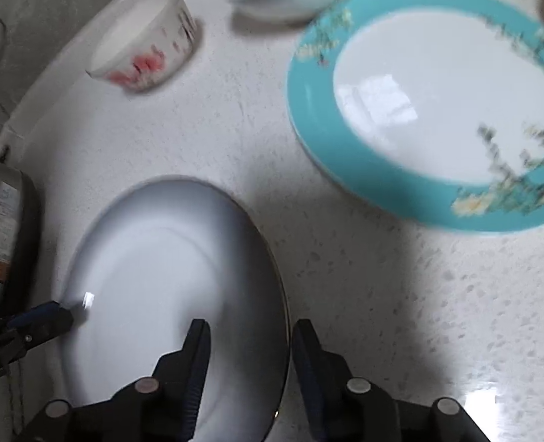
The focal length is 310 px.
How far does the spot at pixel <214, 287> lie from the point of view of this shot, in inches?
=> 6 in
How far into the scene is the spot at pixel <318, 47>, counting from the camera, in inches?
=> 7 in
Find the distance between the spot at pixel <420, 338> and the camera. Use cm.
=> 12 cm
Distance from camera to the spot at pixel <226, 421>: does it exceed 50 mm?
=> Yep
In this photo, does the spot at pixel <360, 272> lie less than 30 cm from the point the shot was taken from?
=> Yep
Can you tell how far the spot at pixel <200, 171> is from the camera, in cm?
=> 22 cm
